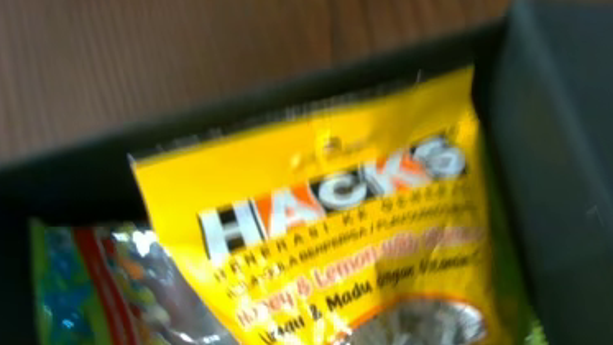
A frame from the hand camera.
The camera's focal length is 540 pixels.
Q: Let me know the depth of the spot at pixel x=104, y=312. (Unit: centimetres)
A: 20.4 cm
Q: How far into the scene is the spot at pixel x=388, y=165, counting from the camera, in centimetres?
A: 15.5 cm
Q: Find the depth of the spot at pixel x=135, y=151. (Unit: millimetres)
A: 170 mm
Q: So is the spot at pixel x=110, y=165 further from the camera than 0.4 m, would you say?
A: no
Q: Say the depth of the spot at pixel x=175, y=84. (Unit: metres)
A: 0.256 m
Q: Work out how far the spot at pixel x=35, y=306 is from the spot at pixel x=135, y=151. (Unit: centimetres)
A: 6.9 cm
